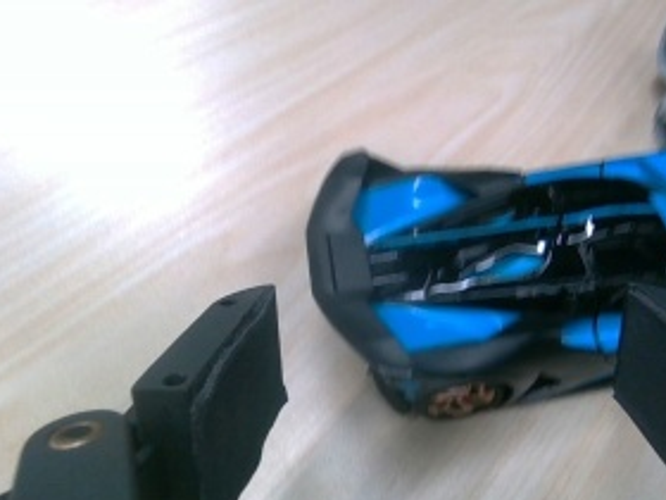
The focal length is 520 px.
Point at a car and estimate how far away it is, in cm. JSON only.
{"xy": [479, 263], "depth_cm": 12.6}
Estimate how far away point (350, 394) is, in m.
0.14
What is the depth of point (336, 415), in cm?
13.3
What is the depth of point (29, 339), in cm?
14.1
